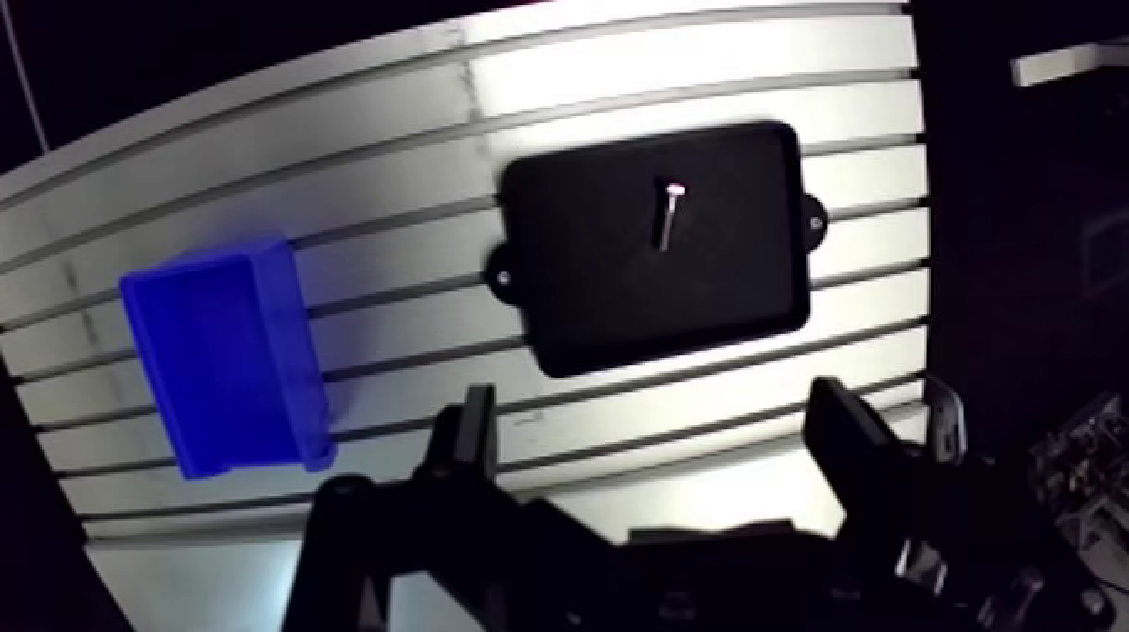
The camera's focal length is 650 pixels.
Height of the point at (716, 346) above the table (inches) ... 0.7
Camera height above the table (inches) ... 16.6
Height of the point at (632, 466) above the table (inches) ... 0.0
